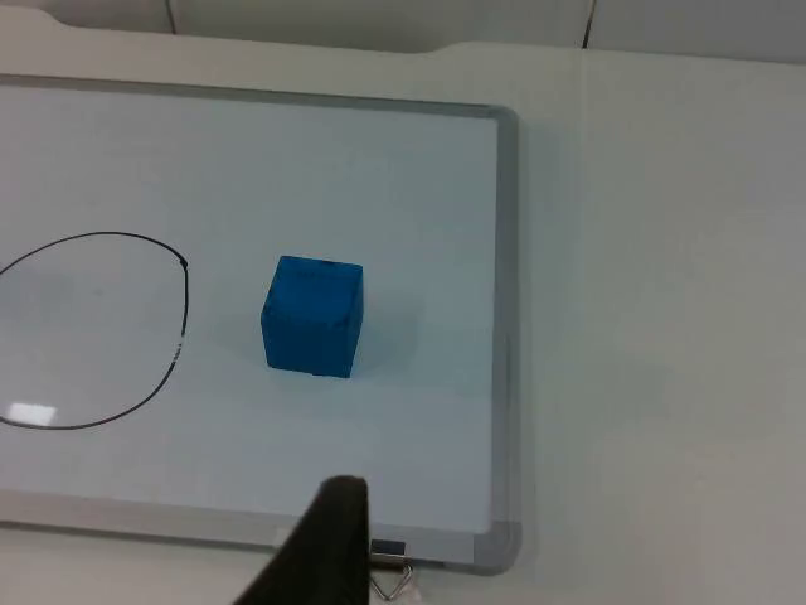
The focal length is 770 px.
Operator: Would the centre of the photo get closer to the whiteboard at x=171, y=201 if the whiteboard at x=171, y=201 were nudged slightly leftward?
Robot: no
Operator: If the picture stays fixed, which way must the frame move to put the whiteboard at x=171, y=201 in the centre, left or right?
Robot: left
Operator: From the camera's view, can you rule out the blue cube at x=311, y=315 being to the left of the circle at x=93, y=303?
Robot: yes
